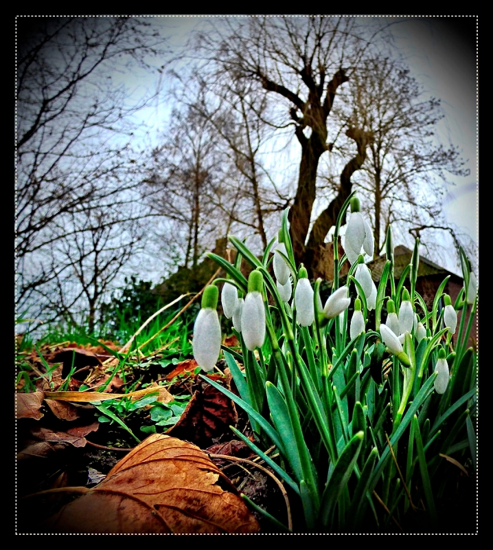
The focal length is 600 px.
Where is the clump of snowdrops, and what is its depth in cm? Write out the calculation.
Pixel: (347, 378)
Endpoints: (234, 238), (437, 526)
Size in pixels = √((437 - 234)² + (526 - 238)²) = 352 px
Actual size ≈ 15.9 cm
Depth = focal length × actual size / size in pixels = 600 × 15.9 / 352 = 27.1 cm
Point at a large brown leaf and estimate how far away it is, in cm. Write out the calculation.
Pixel: (158, 496)
Endpoints: (47, 522), (235, 489)
Size in pixels = √((235 - 47)² + (522 - 489)²) = 191 px
Actual size ≈ 8.3 cm
Depth = focal length × actual size / size in pixels = 600 × 8.3 / 191 = 26.1 cm
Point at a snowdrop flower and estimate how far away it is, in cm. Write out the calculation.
Pixel: (207, 331)
Endpoints: (205, 370), (210, 284)
Size in pixels = √((210 - 205)² + (370 - 284)²) = 86 px
Actual size ≈ 3.3 cm
Depth = focal length × actual size / size in pixels = 600 × 3.3 / 86 = 23.0 cm
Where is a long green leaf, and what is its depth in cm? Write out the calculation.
Pixel: (339, 478)
Endpoints: (322, 524), (359, 432)
Size in pixels = √((359 - 322)² + (524 - 432)²) = 99 px
Actual size ≈ 3.9 cm
Depth = focal length × actual size / size in pixels = 600 × 3.9 / 99 = 23.6 cm
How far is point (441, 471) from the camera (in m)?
0.276
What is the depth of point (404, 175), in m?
0.412
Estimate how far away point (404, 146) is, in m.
0.412
